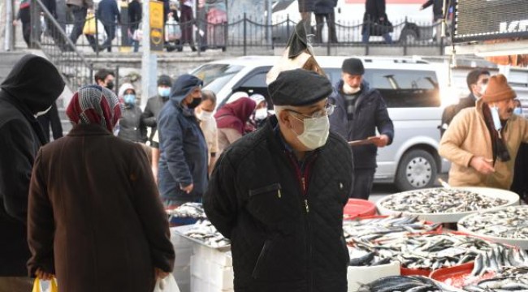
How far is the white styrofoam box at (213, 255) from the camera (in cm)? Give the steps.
Opposite edges: (192, 255), (232, 260)
Actual size ≈ 30.0 cm
Size in pixels = √((232 - 192)² + (260 - 255)²) = 40 px
Focal length ≈ 730 px
Distance from the camera = focal length · actual size / size in pixels = 730 · 30.0 / 40 = 547.5 cm
